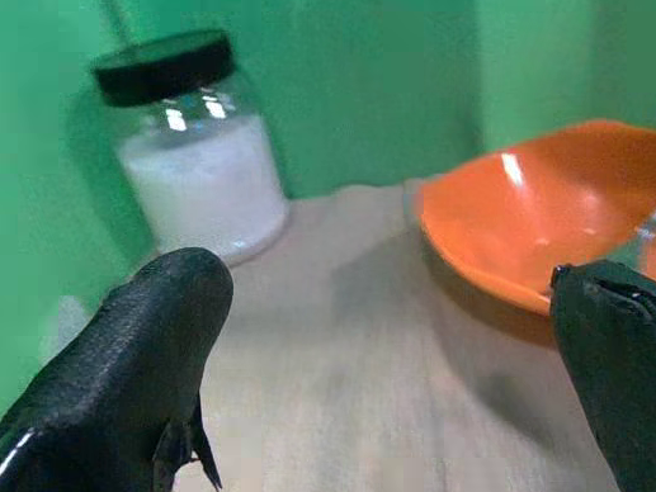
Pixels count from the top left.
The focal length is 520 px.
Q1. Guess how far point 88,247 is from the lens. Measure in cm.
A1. Around 36.9 cm.

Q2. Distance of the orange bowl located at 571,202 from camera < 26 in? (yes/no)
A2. yes

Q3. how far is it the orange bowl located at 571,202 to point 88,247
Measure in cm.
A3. ~33.7 cm

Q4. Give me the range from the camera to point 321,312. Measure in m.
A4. Close to 0.334 m.

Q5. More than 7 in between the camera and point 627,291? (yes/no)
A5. no

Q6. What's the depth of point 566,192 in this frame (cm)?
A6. Point 566,192 sits about 34.9 cm away.

